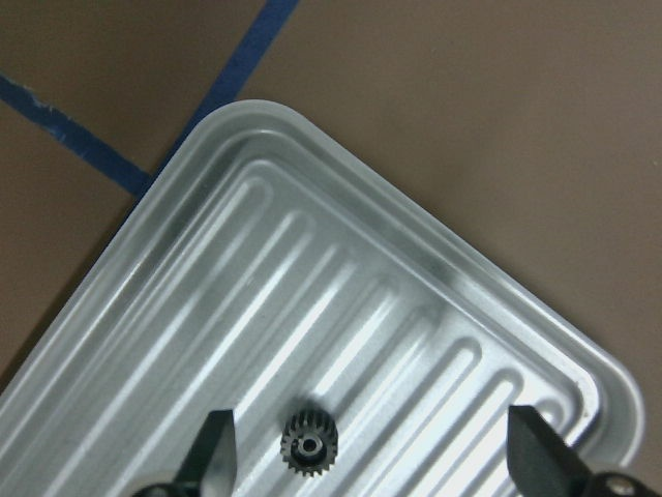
Q1. Teleop check: in the wrist view, should I jog up or down to line up with the small toothed steel gear, and how far? In m, please.
A1. 0.017m down

Q2. Teleop check: in the wrist view, should I jog up or down to line up with the ribbed silver metal tray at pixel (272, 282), and how far?
A) 0.042m up B) 0.042m down
A2. A

Q3. How much does the wrist need to advance for the fingertips to be even with the ribbed silver metal tray?
A) 0.046m B) 0.027m
A3. B

Q4. How far ahead, along the approach direction, is the small toothed steel gear from the gripper fingers? In m, please.
A4. 0.016m

Q5. Is the small toothed steel gear located at the right of the gripper, in this picture?
A) Yes B) No
A5. B

